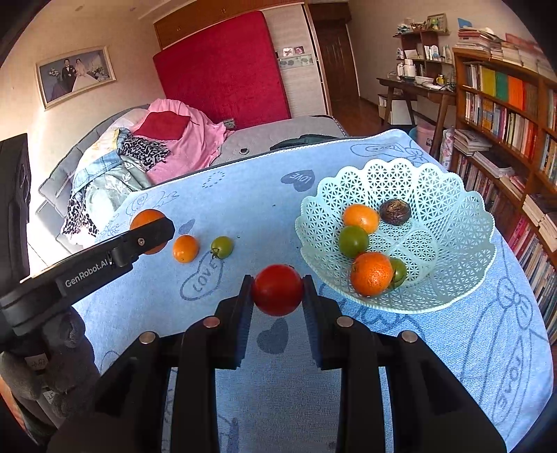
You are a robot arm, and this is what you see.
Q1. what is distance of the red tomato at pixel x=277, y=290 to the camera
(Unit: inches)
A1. 4.2 inches or so.

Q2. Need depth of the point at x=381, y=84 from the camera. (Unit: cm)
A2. Estimated at 181.3 centimeters.

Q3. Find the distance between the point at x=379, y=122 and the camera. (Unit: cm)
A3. That's 264.5 centimeters.

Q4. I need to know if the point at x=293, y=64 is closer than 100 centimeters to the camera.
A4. No

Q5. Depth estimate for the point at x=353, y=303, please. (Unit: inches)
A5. That's 7.5 inches.

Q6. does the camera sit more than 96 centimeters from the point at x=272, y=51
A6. Yes

